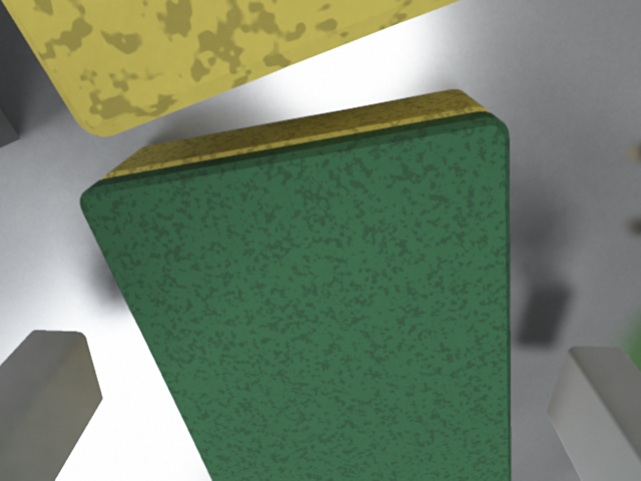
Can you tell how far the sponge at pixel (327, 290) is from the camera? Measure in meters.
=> approximately 0.079 m
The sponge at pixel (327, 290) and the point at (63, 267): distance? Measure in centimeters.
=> approximately 6.9 cm
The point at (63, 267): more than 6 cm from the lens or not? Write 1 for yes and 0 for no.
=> 1
